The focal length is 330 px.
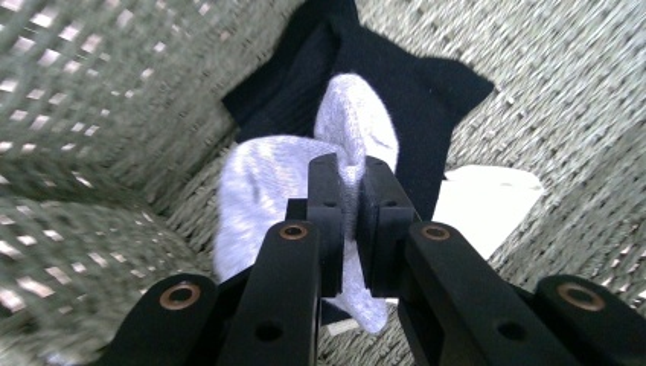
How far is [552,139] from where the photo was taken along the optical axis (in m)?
0.194

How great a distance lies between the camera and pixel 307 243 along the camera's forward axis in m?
0.073

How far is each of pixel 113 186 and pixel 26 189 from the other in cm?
5.0

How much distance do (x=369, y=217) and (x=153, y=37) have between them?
0.121 meters

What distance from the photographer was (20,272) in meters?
0.092

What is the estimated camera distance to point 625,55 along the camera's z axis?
7.60 inches

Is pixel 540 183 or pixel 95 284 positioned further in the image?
pixel 540 183

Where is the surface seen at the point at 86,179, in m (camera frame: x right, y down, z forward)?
(-0.110, -0.002, 0.152)

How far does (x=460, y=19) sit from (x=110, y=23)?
6.78 inches

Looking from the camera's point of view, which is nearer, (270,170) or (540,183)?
(270,170)

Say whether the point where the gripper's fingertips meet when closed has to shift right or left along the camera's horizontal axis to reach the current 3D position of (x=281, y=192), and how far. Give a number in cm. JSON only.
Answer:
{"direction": "left", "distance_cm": 2.8}

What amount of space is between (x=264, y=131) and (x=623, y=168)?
0.702 ft

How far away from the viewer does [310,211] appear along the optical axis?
8.5 cm

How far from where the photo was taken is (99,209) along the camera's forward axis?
0.469 ft

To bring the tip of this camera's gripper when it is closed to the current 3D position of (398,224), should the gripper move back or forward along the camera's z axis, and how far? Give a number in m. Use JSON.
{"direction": "back", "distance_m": 0.028}

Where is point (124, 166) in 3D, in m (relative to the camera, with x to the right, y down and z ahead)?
(-0.109, -0.009, 0.181)

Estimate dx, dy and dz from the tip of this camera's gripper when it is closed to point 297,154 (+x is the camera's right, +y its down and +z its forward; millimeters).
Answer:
(-20, -14, 26)

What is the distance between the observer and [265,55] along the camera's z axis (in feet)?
0.593

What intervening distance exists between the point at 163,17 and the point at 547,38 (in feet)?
0.668

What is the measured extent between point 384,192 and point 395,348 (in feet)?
0.486

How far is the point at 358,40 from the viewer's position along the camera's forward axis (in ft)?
0.525

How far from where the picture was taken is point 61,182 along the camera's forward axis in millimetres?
136

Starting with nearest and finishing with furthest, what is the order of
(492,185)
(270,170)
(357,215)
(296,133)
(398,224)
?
(398,224) < (357,215) < (270,170) < (296,133) < (492,185)

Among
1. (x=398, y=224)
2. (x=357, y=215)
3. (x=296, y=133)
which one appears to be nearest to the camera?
(x=398, y=224)

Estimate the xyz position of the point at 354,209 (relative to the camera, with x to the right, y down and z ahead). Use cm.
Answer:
(1.0, 0.8, 10.5)

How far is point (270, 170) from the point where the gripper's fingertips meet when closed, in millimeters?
44
